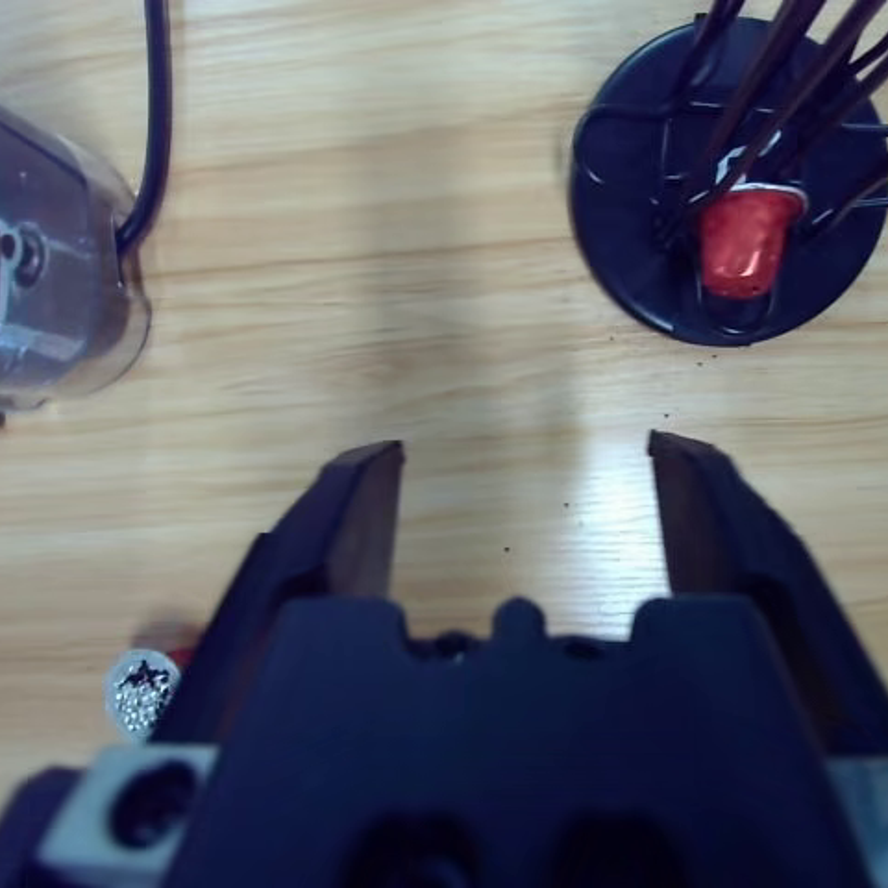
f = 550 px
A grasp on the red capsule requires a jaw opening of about 3 cm.
